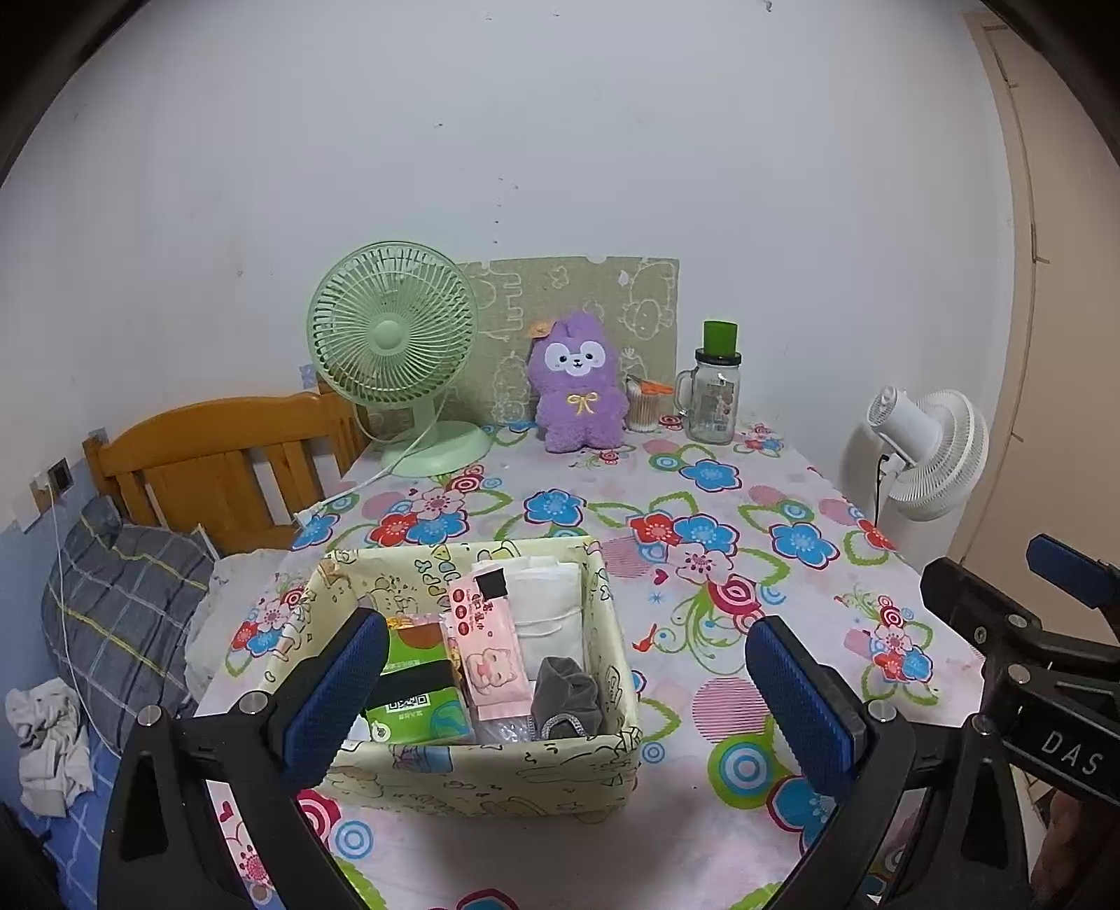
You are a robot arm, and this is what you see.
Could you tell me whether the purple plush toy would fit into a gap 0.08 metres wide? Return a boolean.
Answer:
false
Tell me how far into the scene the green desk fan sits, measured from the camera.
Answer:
0.444 metres
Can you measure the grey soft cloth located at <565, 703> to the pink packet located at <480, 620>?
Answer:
0.075 metres
